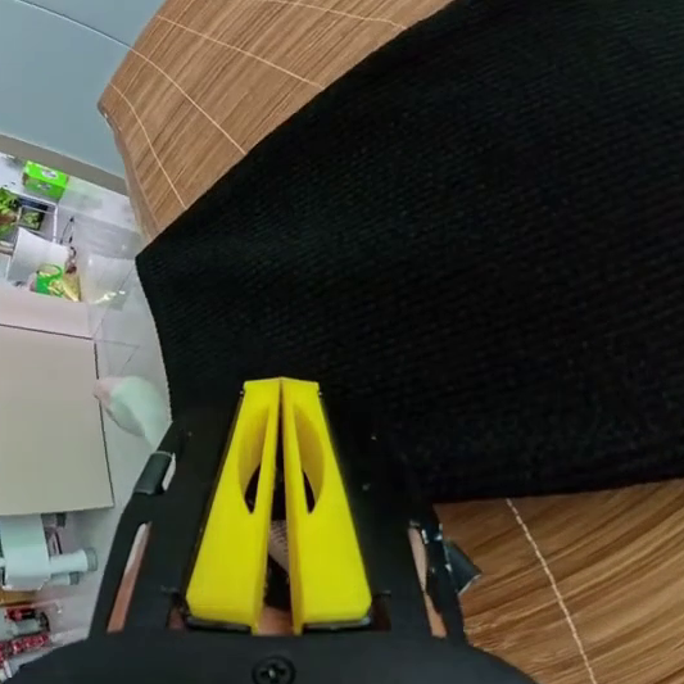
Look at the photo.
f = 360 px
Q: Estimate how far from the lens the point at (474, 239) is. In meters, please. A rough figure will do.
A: 0.15 m.
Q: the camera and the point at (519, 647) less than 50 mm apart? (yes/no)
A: No.
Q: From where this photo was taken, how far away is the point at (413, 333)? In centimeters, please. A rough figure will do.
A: 16 cm.
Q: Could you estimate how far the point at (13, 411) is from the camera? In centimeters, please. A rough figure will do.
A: 119 cm.
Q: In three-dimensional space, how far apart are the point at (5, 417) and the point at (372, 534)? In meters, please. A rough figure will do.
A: 1.87 m.
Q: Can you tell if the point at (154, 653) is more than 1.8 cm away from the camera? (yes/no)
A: Yes.
